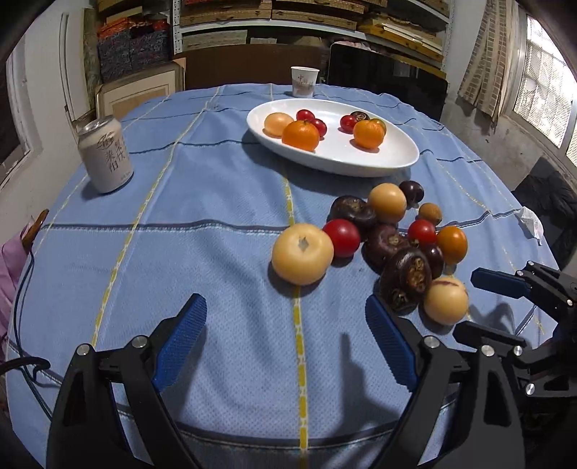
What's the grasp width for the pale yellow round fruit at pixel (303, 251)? About 1.6 inches
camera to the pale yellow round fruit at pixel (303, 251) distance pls About 5.6 inches
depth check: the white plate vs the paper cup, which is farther The paper cup
